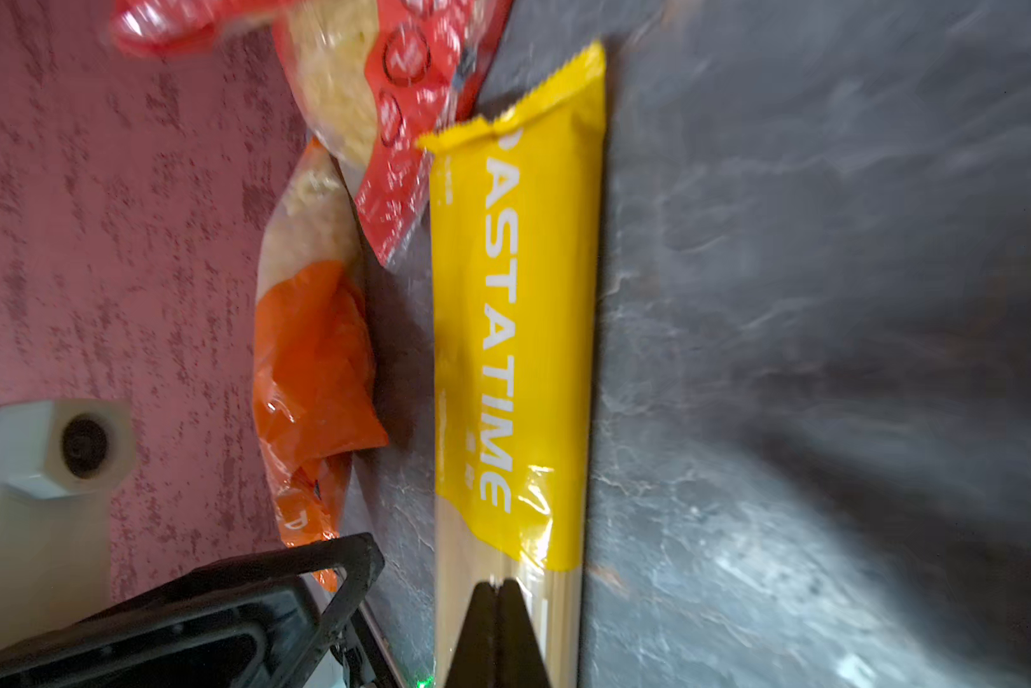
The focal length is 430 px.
Taking the orange bag @ [313, 382] as the fixed target, in which direction, right or left, must the yellow pack @ [516, 175] travel within the frame? Left
To drag the yellow pack @ [516, 175] across to the orange bag @ [313, 382], does it go up or down in the image? Down
Compared with the yellow pack @ [516, 175], is the orange bag @ [313, 382] farther from the camera or closer to it? Farther
